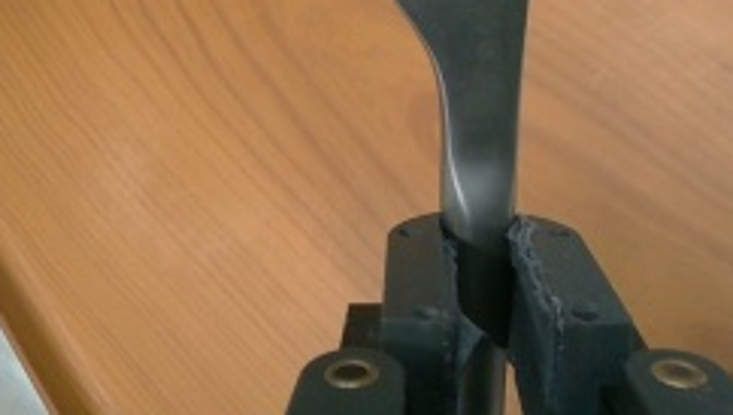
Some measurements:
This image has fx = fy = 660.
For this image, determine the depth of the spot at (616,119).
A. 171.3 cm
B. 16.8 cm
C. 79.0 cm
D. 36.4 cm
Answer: B.
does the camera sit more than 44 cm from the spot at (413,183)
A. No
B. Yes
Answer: A.
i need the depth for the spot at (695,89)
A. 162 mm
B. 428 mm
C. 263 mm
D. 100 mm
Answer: A.
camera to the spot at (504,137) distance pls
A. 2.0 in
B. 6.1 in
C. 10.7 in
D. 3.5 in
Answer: D.
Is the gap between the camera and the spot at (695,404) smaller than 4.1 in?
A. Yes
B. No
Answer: A.
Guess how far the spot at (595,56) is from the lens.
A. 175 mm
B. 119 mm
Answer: A.
